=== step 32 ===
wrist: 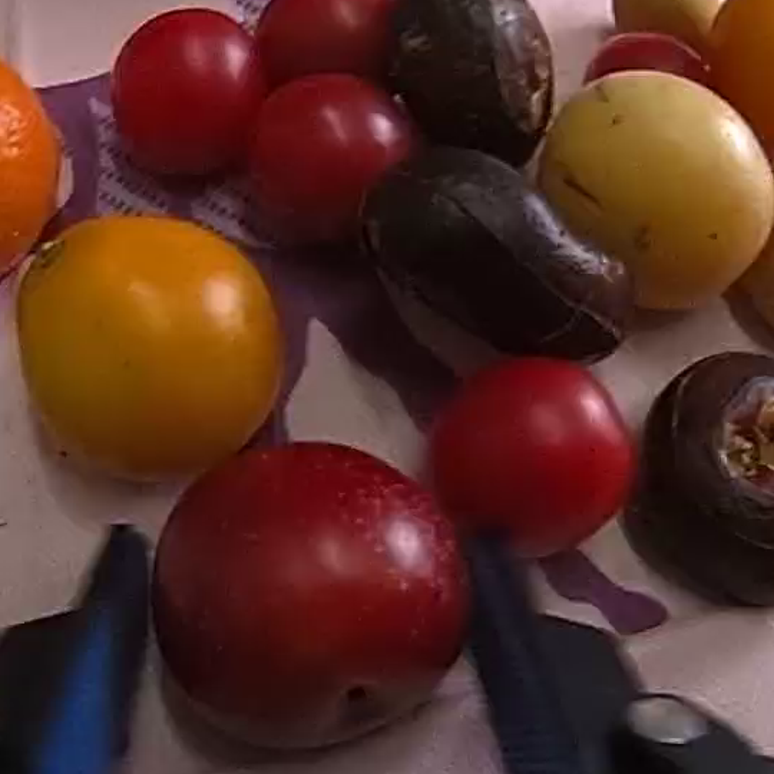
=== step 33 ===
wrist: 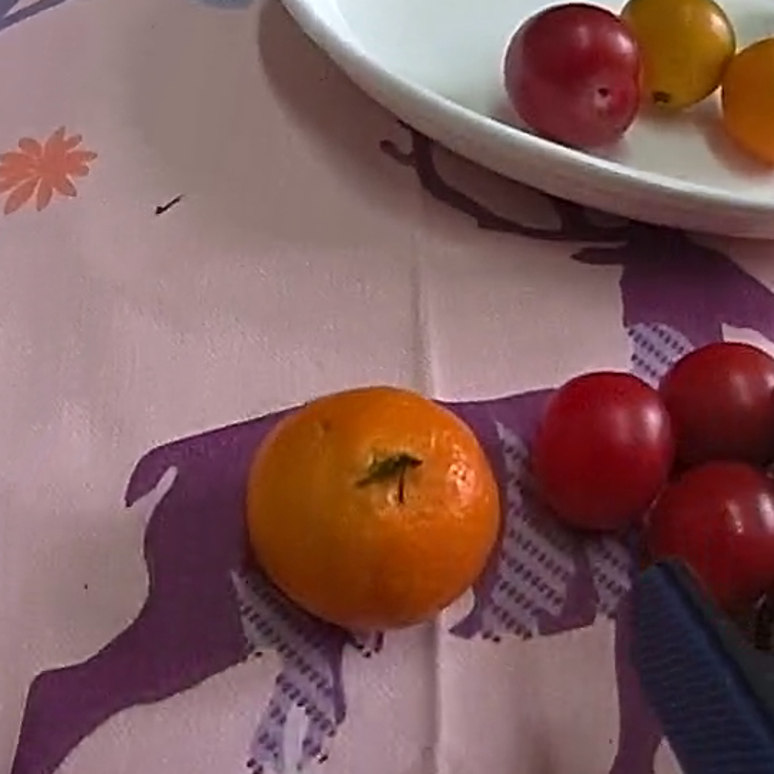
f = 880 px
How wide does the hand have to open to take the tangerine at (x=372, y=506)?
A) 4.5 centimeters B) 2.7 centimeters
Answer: A)
